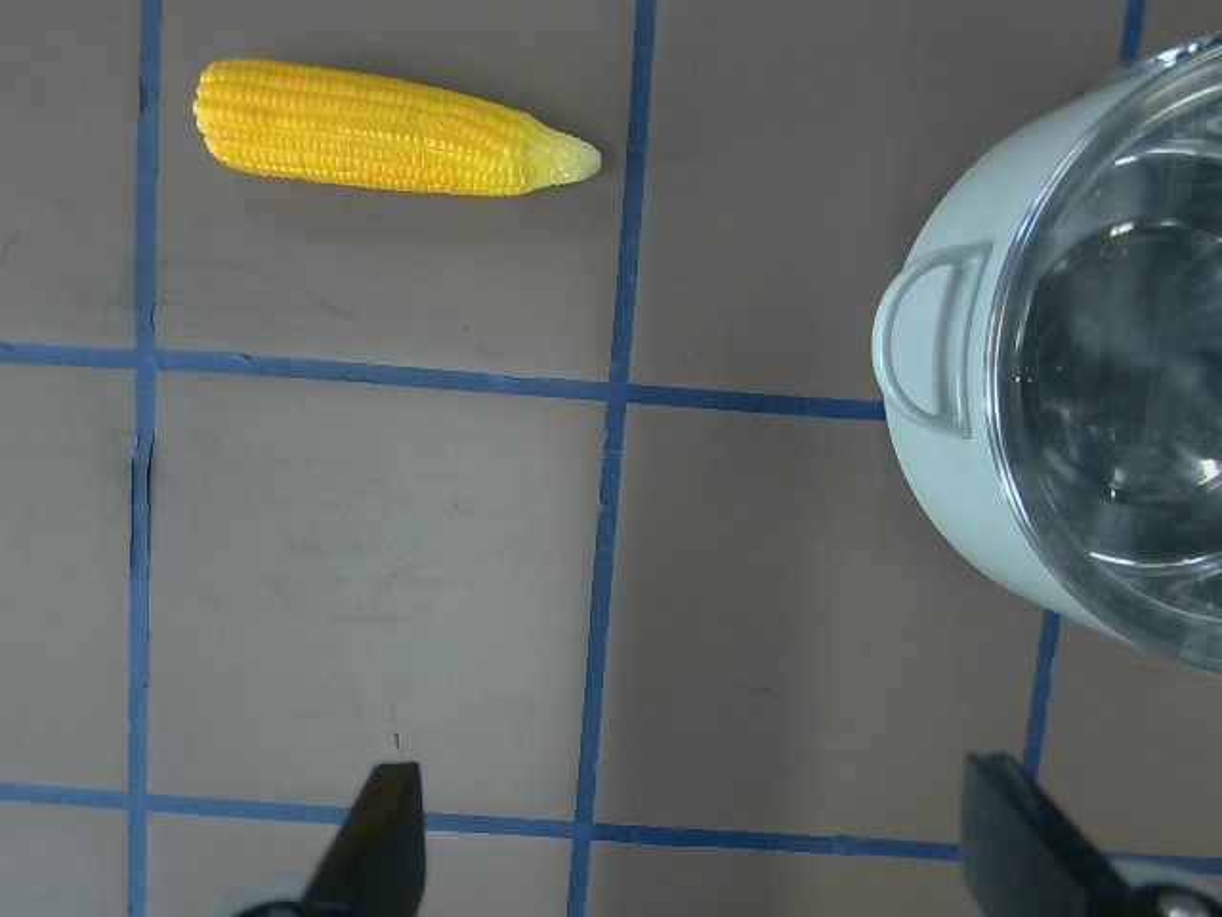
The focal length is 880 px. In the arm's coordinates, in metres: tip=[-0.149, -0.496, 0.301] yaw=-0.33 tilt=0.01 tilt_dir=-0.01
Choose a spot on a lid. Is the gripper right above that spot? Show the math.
Lid: at (1104, 333)
Spot straight below the gripper: (635, 512)
Error right in the image ≈ 0.222 m
Error up in the image ≈ 0.088 m
Image right, in the arm's axes = (cos(yaw), sin(yaw)) = (cos(-0.33), sin(-0.33)) = (0.946, -0.324)
Image up, in the arm's axes = (-sin(yaw), cos(yaw)) = (0.324, 0.946)
Move = error right · image right + error up · image up = 0.222 · (0.946, -0.324) + 0.088 · (0.324, 0.946) = (0.239, 0.011) m
New position = tip + move = (-0.149, -0.496) + (0.239, 0.011) = (0.090, -0.485) m
Distance to move = √(0.239² + 0.011²) = 0.239 m
Lined up (within 0.02 m)? 0.239 ≥ 0.02, so no
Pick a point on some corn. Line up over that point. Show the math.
Corn: at (277, 119)
Spot straight below the gripper: (635, 512)
Error right in the image ≈ -0.159 m
Error up in the image ≈ 0.187 m
Image right, in the arm's axes = (cos(yaw), sin(yaw)) = (cos(-0.33), sin(-0.33)) = (0.946, -0.324)
Image up, in the arm's axes = (-sin(yaw), cos(yaw)) = (0.324, 0.946)
Move = error right · image right + error up · image up = -0.159 · (0.946, -0.324) + 0.187 · (0.324, 0.946) = (-0.090, 0.228) m
New position = tip + move = (-0.149, -0.496) + (-0.090, 0.228) = (-0.239, -0.268) m
Distance to move = √((-0.090)² + 0.228²) = 0.245 m
Lined up to begin with (within 0.02 m)? 0.245 ≥ 0.02, so no
